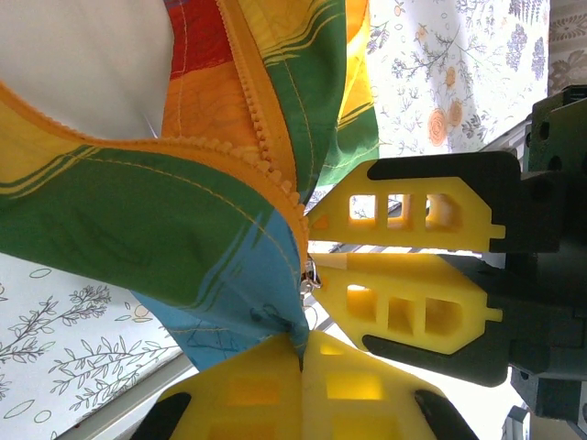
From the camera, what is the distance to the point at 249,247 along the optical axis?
0.077 meters

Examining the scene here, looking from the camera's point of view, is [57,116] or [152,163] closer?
[152,163]

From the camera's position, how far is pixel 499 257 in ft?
0.428

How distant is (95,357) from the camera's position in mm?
180

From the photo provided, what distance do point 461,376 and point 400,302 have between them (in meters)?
0.026

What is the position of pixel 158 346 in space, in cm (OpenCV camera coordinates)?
(-7.8, 7.1, 20.1)

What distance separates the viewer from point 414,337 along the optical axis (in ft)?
0.337

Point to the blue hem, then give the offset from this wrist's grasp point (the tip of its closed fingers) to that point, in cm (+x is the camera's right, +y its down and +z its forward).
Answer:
(241,313), offset (-1.5, -1.3, -1.1)

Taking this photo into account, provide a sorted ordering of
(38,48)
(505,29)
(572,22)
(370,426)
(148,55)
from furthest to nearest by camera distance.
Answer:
(572,22) → (505,29) → (148,55) → (38,48) → (370,426)

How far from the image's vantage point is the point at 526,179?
0.093 meters

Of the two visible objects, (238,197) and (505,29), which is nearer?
(238,197)

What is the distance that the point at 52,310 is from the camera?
0.165 m

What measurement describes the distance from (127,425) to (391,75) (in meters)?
0.313

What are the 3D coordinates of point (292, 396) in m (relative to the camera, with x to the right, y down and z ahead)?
(-0.001, 0.031, 0.063)

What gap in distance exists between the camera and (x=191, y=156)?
8.1 centimetres

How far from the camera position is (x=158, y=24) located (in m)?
0.175

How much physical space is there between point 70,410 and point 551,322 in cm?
20.8

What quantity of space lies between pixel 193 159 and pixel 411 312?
0.243 feet
